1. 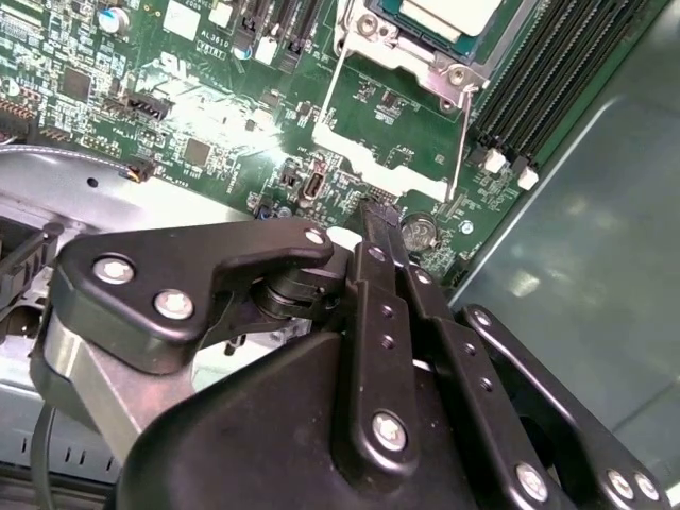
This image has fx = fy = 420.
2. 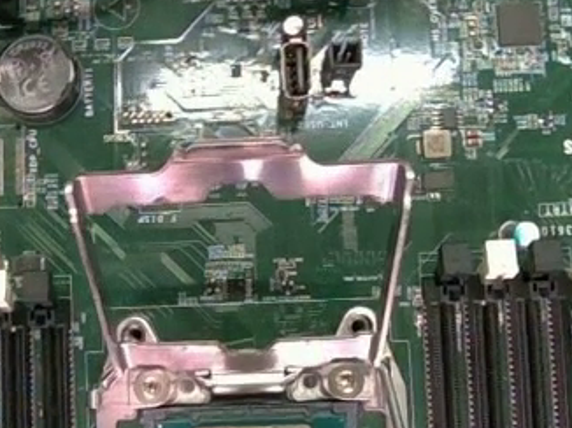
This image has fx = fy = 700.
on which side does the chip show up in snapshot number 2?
right
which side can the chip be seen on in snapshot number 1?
left
